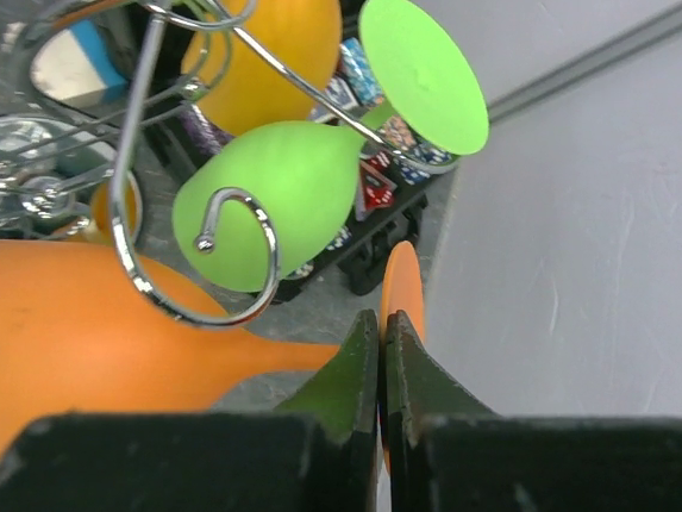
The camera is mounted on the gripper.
Question: Is the gap between the camera and the point at (x=526, y=147) smaller than 1000 millimeters? Write 1 for yes and 0 for no.
Answer: 1

Question: 800 millimeters — is the point at (x=463, y=342) closer than that to the camera? Write 1 for yes and 0 for no.
Answer: 1

Question: Is the point at (x=656, y=100) less than 300 millimeters away from where the picture was taken? Write 1 for yes and 0 for no.
Answer: 0

Question: Farther one, the point at (x=590, y=397) or the point at (x=526, y=262)? Reply in plain English.
Answer: Of the pair the point at (x=590, y=397) and the point at (x=526, y=262), the one farther out is the point at (x=526, y=262).

Question: whats closer to the camera the point at (x=604, y=320) or the point at (x=376, y=0)
Reply in plain English.
Answer: Of the point at (x=376, y=0) and the point at (x=604, y=320), the one nearer the lens is the point at (x=376, y=0).

Question: I want to know how far the point at (x=463, y=342) is from the point at (x=526, y=262). Reply in plain English.
Answer: Measured point to point, the point at (x=463, y=342) and the point at (x=526, y=262) are 124 millimeters apart.

Question: How far is the point at (x=376, y=0) to the point at (x=656, y=100)? Reply in plain English.
Answer: Taking depth into account, the point at (x=376, y=0) and the point at (x=656, y=100) are 508 millimeters apart.

